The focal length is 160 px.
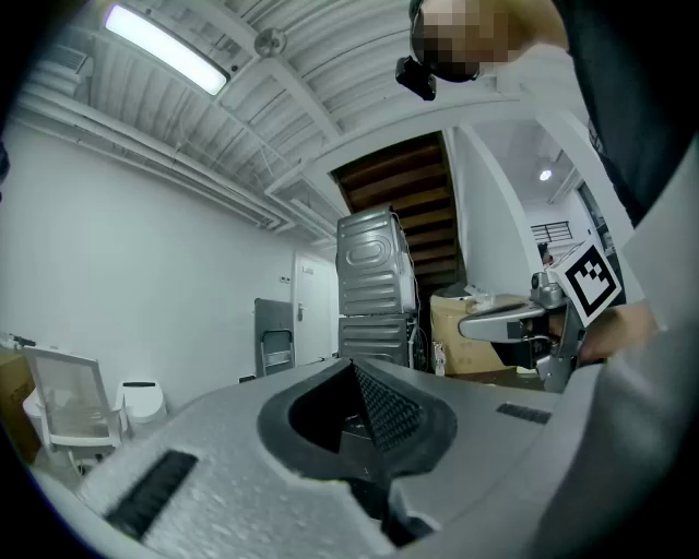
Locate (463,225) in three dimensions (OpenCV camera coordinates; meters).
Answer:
(1.613, -0.750, 2.022)

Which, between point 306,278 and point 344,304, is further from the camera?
point 306,278

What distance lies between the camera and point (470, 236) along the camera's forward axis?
182.3cm

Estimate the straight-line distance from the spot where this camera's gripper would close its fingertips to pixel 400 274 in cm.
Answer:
105.4

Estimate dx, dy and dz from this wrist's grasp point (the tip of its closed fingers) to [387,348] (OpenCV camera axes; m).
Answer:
(0.235, 0.419, 0.919)

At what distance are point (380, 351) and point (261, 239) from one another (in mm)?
2322

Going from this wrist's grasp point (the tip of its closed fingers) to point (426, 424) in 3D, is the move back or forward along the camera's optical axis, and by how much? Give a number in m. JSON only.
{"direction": "back", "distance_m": 0.065}

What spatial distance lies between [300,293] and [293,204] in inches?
61.77

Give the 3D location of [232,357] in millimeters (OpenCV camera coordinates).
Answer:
(-1440, 972, 1633)

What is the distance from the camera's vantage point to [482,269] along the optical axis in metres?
1.575

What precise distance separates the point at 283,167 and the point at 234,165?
0.635 m

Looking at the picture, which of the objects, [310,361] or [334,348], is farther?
[334,348]

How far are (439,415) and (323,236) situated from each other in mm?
3267

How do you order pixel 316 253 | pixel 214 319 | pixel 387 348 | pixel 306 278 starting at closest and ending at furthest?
pixel 387 348, pixel 214 319, pixel 306 278, pixel 316 253

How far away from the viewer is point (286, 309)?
2.367 meters

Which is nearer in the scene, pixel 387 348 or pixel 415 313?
pixel 387 348

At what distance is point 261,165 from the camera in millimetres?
1652

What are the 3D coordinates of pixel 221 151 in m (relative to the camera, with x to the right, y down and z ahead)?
(-1.478, -1.452, 1.304)

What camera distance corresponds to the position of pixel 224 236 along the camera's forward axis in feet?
5.902

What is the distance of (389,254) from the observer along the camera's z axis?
1.147 m

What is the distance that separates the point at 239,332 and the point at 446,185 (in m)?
3.130

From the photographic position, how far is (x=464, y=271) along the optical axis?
95.07 inches

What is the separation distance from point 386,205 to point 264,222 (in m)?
1.947

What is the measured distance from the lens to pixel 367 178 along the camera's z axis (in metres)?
1.795

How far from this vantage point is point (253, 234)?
2222mm

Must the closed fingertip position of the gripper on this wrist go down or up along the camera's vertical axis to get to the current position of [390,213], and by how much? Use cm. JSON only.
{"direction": "up", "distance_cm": 56.4}

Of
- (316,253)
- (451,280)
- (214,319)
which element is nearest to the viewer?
(214,319)
